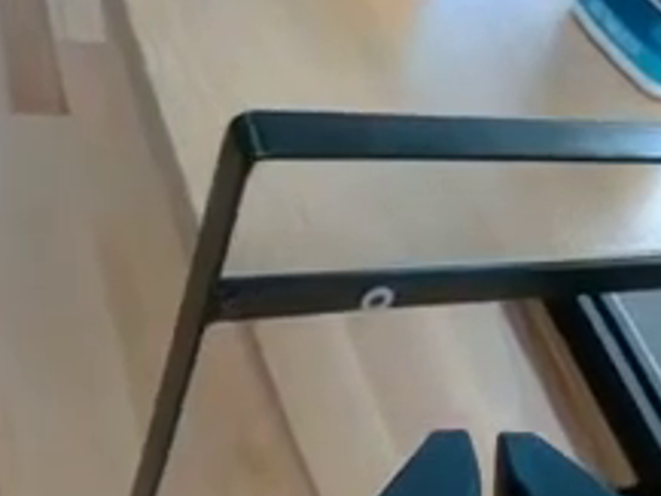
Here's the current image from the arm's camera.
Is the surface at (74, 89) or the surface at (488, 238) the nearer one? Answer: surface at (488, 238)
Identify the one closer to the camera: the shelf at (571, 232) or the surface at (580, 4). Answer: shelf at (571, 232)
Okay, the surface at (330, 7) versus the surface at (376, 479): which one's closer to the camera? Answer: surface at (330, 7)
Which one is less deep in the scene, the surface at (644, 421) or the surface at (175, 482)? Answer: surface at (175, 482)
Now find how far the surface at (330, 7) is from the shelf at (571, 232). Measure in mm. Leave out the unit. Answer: 89
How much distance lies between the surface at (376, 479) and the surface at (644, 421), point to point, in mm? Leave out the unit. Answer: 109
